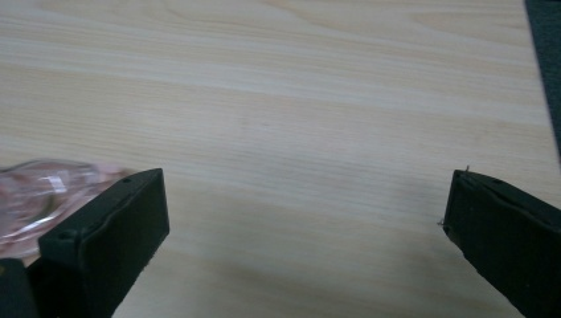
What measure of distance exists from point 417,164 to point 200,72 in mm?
119

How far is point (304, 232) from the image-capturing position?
0.379ft

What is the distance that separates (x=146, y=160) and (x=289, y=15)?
11.7 cm

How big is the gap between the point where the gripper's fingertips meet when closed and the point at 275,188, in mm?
17

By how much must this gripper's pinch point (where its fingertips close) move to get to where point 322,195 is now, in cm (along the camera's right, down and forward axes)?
(0.9, 0.9, 0.9)

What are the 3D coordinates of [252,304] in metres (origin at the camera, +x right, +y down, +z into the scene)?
(-0.010, 0.054, 0.106)

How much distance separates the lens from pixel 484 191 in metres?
0.07

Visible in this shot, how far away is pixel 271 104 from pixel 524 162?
0.11m

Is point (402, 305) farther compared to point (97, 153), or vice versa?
point (97, 153)

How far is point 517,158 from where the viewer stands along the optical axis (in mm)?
122

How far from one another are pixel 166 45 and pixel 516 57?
0.623 ft

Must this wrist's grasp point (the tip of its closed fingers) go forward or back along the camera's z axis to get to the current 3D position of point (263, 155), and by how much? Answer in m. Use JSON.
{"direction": "forward", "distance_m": 0.019}

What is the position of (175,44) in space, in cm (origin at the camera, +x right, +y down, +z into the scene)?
(-6.2, -6.7, 16.9)

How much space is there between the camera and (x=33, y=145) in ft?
0.48

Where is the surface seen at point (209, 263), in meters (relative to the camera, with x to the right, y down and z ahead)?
(-0.028, 0.041, 0.113)

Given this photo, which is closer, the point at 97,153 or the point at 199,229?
the point at 199,229

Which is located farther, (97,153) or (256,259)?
(97,153)

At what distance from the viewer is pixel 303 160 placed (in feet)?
0.42

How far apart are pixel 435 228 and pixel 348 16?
0.411 ft

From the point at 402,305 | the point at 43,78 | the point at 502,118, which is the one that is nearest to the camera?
the point at 402,305

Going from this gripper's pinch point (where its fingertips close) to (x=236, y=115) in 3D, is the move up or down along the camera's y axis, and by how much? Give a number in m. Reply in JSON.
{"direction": "up", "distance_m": 0.028}

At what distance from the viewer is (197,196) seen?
125 mm

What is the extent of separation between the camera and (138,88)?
15.6 centimetres

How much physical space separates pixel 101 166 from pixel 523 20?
232mm

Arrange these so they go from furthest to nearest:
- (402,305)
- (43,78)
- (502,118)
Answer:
(43,78) → (502,118) → (402,305)

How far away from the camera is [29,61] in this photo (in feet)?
0.57

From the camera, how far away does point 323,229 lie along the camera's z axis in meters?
0.12
